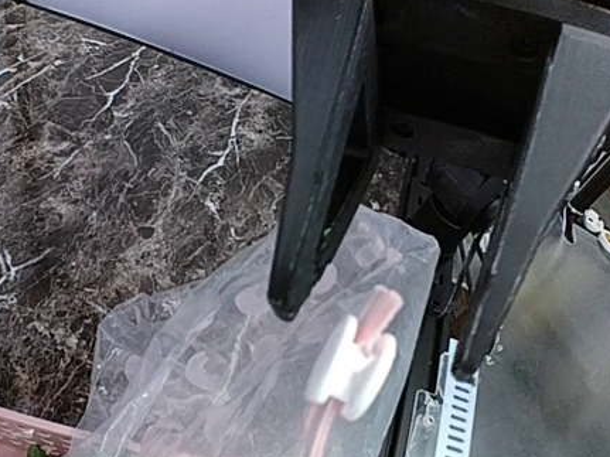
Q1. Now determine: the point at <539, 336> or the table @ <43, 167>, which is farther from the camera?
A1. the point at <539, 336>

Q2. Find the depth of the point at <29, 154>. Answer in mm.
A2. about 462 mm

Q3. Say how far the table @ <43, 167> is from the point at <72, 248>. Answer in mm.
A3. about 110 mm

